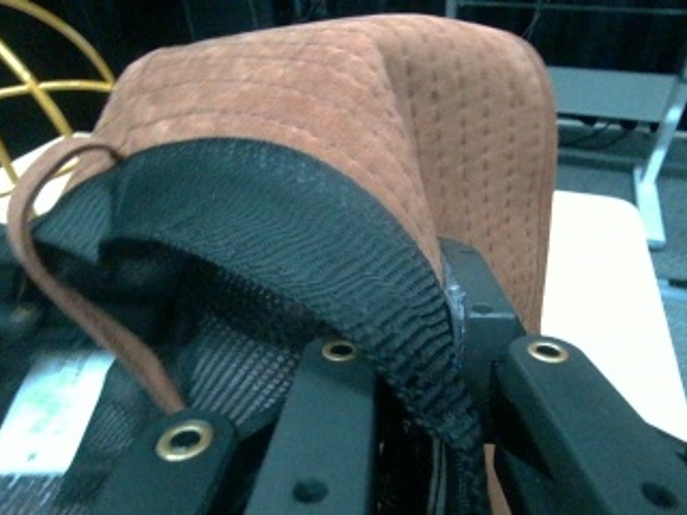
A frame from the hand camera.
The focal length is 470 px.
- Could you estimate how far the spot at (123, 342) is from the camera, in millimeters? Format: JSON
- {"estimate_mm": 123}
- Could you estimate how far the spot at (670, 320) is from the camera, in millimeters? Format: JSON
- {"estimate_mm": 1113}
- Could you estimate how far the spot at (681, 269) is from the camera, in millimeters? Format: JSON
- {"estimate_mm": 1252}
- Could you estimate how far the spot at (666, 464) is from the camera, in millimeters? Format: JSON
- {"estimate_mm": 48}
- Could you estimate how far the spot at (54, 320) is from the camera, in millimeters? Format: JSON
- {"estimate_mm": 146}
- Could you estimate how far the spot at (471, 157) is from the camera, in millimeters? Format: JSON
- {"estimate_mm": 141}
